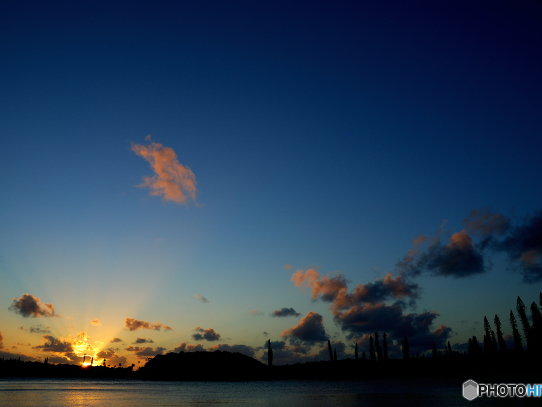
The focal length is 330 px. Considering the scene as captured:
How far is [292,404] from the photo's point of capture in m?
67.1

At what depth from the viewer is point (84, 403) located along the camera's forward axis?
7304 cm

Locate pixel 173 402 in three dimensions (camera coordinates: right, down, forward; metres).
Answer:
(-21.32, 42.72, 71.86)

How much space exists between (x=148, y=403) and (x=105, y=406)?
27.5 feet

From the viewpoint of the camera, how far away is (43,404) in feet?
220

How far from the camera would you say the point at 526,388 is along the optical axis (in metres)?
77.8

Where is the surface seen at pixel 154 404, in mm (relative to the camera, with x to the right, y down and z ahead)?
(-23833, 40606, 67597)

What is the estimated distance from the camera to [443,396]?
7075cm

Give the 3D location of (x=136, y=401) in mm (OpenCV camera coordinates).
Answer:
(-30341, 44326, 74575)

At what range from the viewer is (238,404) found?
216 feet

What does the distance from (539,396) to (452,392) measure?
21.5 meters

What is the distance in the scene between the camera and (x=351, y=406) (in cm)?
5765

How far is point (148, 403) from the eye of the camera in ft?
232

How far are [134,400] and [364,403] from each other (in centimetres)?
5319

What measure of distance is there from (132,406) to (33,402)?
2473 centimetres

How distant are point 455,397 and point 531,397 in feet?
40.5

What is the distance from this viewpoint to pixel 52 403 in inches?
2825

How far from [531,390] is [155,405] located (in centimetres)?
7970
